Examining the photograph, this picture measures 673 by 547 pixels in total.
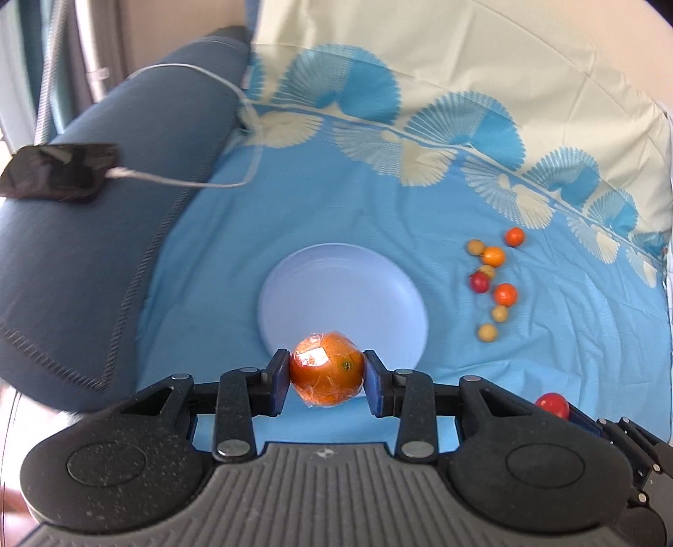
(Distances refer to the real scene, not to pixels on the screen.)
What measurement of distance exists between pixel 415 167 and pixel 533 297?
1.049 feet

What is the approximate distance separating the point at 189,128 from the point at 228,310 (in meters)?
0.25

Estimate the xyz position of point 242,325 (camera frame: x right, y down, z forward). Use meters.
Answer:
(-0.095, 0.049, 0.336)

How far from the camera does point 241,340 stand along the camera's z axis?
0.33 m

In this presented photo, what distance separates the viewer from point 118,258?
26.0 centimetres

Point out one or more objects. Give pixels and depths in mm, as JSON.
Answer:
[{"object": "empty plate", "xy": [341, 290], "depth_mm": 379}, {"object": "blue bed sheet", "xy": [345, 211], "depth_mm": 453}]

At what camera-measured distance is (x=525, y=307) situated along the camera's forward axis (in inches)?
16.74

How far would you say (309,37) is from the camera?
1.469ft

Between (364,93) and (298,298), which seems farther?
(364,93)

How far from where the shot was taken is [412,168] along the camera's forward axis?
54.2 cm

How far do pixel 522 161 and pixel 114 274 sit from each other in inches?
28.47

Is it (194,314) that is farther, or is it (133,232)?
(194,314)

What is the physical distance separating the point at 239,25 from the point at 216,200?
0.55m

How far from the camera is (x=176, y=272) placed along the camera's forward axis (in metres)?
0.35

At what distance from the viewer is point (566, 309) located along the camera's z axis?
437 millimetres

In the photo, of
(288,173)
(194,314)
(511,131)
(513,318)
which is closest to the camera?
(194,314)

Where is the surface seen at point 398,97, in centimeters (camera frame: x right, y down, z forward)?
(13.9, -36.0, 52.8)

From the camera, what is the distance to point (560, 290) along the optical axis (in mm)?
460
